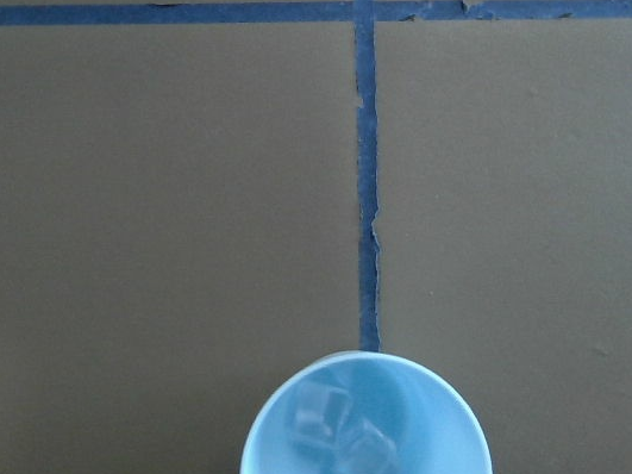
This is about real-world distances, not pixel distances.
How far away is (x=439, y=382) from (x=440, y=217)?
10.1 centimetres

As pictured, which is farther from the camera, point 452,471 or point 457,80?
point 457,80

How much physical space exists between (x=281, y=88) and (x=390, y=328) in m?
0.12

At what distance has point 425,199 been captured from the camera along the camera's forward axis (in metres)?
0.26

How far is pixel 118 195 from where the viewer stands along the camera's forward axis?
10.16 inches

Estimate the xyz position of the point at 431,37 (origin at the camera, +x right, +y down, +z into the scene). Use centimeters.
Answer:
(5.5, -9.6, 26.4)

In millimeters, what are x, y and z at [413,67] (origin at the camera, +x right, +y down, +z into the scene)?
(47, -81, 263)

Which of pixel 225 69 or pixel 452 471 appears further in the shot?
pixel 225 69

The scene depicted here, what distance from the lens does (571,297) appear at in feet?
0.84

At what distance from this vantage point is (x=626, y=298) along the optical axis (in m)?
0.26

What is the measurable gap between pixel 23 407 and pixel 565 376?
249 mm

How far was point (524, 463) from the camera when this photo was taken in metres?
0.25

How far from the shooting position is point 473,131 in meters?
0.26

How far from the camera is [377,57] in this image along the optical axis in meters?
0.26

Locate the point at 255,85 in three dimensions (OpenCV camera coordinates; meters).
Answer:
(-0.029, -0.072, 0.262)

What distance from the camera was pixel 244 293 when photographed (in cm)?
25.5

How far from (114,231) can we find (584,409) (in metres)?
0.23

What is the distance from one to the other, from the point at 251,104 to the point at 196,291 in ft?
0.30

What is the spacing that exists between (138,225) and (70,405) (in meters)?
0.09

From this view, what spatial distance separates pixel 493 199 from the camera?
0.26 metres
